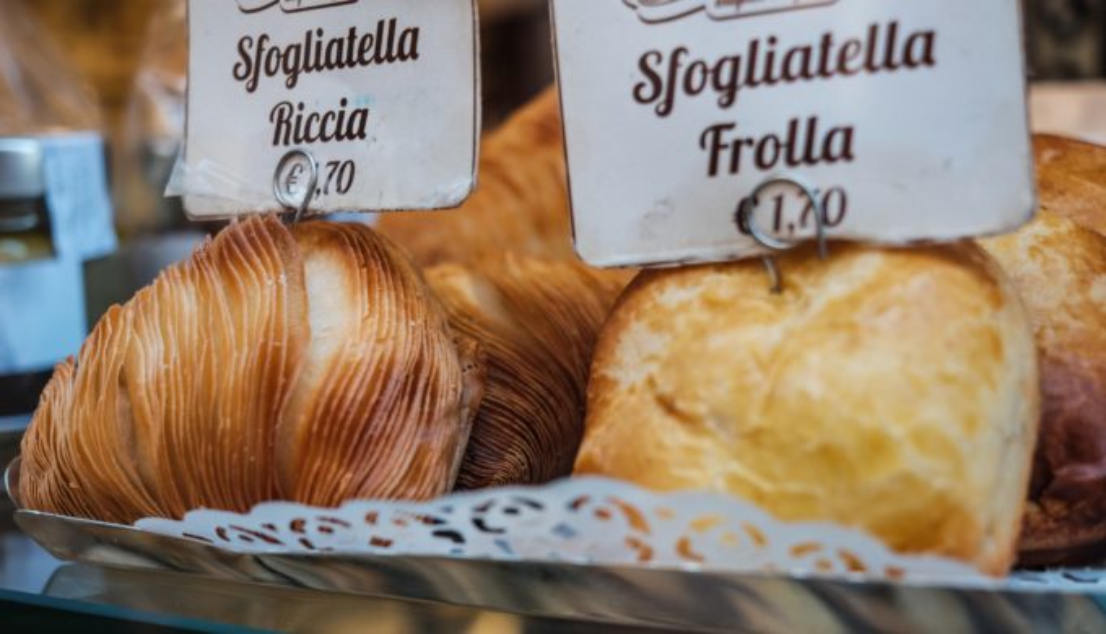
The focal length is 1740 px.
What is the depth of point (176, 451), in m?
0.378
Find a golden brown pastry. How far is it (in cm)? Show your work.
Location: (257, 386)
Edge pixels: (23, 441), (472, 343)
Span in pixels = sqrt((472 - 23)^2 + (441 - 343)^2) = 460 px
Real span ≈ 10.1 cm
Depth = focal length * real span / span in pixels = 1740 * 10.1 / 460 = 38.2 cm
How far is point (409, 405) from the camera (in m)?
0.380
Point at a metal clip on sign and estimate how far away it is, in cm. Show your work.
Location: (778, 243)
Edge pixels: (778, 293), (783, 176)
Span in pixels = sqrt((783 - 778)^2 + (293 - 176)^2) = 117 px
Real span ≈ 2.4 cm
Depth = focal length * real span / span in pixels = 1740 * 2.4 / 117 = 35.7 cm
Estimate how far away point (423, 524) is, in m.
0.352
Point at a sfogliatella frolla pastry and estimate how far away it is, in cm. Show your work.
Location: (830, 394)
Edge pixels: (592, 368), (1035, 420)
Span in pixels = sqrt((1035 - 592)^2 + (420 - 368)^2) = 446 px
Real span ≈ 8.7 cm
Depth = focal length * real span / span in pixels = 1740 * 8.7 / 446 = 33.9 cm
